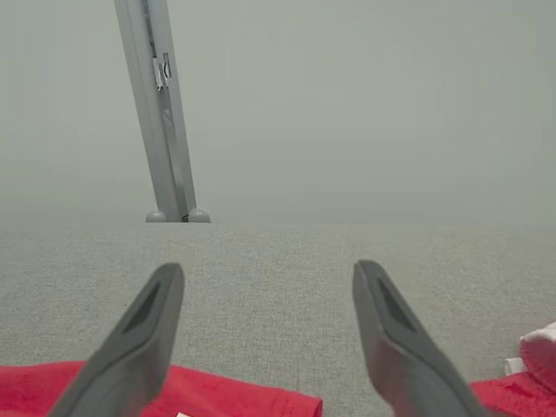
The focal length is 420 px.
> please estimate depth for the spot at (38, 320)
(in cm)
It's roughly 28.9 cm from the lens.
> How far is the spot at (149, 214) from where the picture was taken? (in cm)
75.9 cm.
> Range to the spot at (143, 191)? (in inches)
Depth: 29.1 in.
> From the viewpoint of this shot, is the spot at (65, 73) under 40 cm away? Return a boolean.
false
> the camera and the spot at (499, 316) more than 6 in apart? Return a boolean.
true
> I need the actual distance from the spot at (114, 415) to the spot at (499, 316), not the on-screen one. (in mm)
roughly 294 mm
